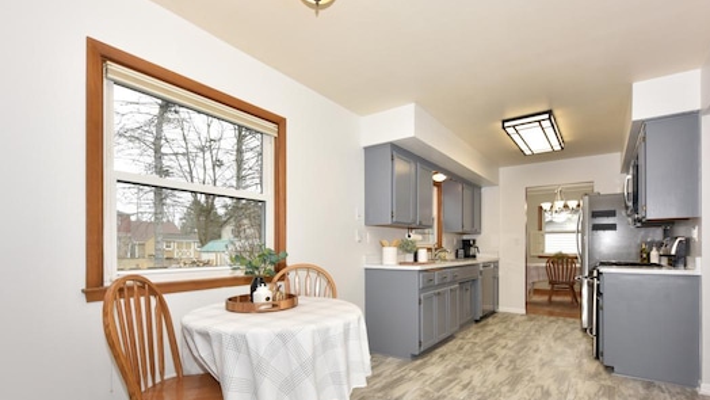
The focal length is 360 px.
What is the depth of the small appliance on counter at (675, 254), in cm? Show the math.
Endpoints: (678, 236), (677, 268)
Actual size: about 28.4 cm
Size in pixels = sqrt((678 - 677)^2 + (268 - 236)^2) = 32 px
Depth = focal length * actual size / size in pixels = 360 * 28.4 / 32 = 319.5 cm
